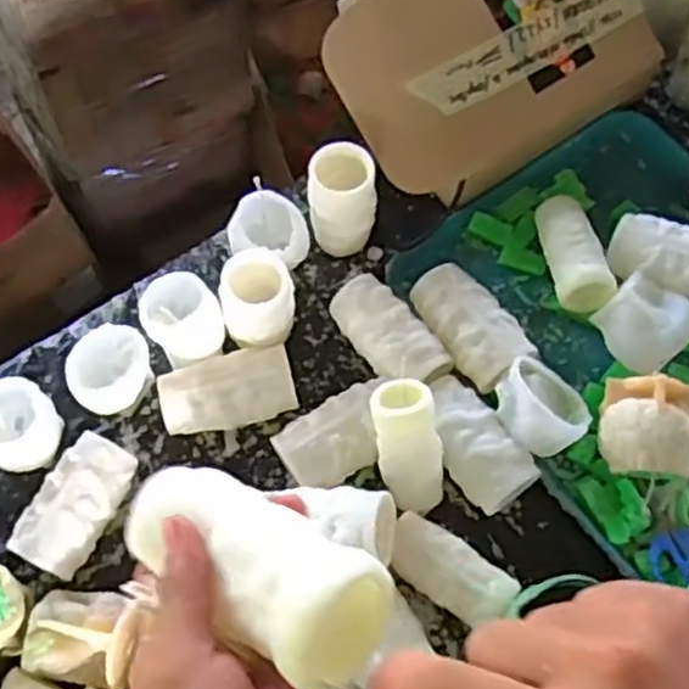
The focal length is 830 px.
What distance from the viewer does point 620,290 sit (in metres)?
0.74

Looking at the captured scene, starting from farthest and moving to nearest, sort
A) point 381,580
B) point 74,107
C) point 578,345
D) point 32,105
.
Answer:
point 32,105
point 74,107
point 578,345
point 381,580

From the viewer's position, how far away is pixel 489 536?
732 millimetres

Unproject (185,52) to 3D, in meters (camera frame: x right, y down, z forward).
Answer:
(-0.253, -0.463, 1.322)

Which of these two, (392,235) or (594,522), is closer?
(594,522)

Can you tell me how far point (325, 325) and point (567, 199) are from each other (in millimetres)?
266

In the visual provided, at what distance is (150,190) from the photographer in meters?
1.47

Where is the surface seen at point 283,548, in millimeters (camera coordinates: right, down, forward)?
(-24, 78, 318)

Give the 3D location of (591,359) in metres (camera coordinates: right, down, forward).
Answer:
(0.229, 0.014, 0.774)

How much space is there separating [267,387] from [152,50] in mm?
778

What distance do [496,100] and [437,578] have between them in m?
0.44

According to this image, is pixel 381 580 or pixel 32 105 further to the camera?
pixel 32 105

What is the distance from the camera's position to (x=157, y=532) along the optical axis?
0.34 metres

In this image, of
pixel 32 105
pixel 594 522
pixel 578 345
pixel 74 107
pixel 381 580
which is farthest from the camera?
pixel 32 105

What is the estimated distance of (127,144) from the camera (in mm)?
1373

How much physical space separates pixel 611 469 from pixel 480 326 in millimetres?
165

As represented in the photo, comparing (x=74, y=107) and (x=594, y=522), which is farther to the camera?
(x=74, y=107)

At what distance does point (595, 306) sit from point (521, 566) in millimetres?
241

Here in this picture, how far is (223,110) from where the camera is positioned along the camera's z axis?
1.45 meters

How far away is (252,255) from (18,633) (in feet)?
1.19

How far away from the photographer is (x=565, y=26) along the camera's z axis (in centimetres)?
79.9

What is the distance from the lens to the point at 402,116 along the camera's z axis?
30.64 inches

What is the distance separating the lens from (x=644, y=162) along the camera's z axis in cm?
85.3
